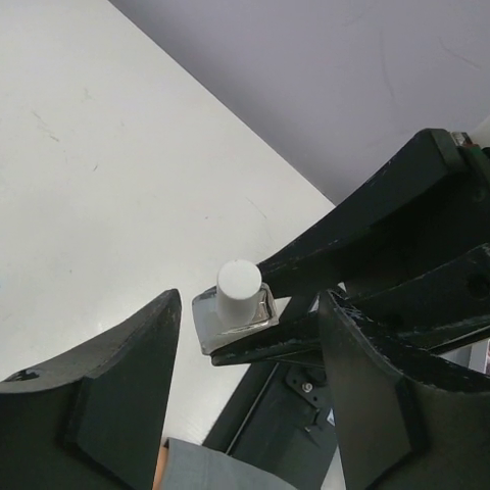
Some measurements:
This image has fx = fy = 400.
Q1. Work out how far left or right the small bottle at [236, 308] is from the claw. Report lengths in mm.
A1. That's 5mm left.

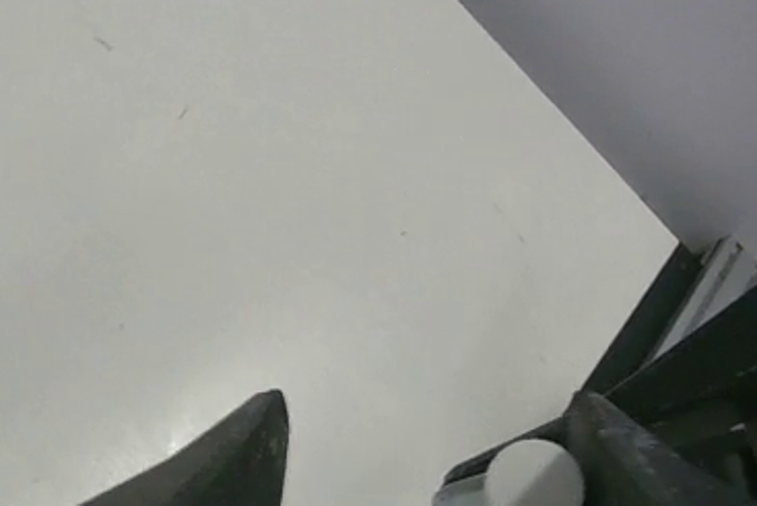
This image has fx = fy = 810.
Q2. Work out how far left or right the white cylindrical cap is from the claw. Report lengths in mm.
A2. That's 19mm right.

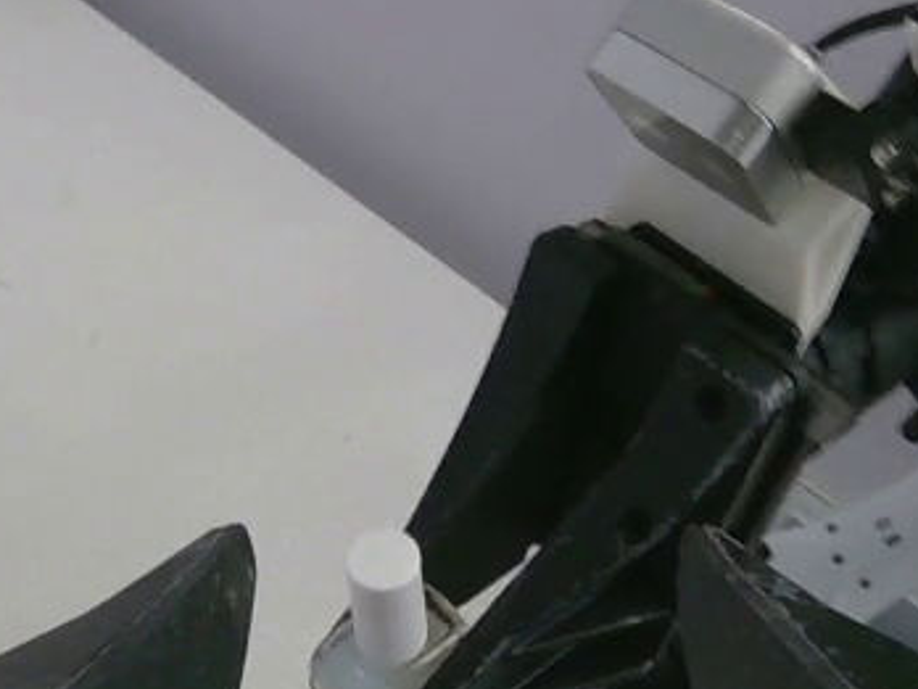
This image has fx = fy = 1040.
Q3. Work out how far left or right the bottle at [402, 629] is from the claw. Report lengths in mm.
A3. That's 14mm left.

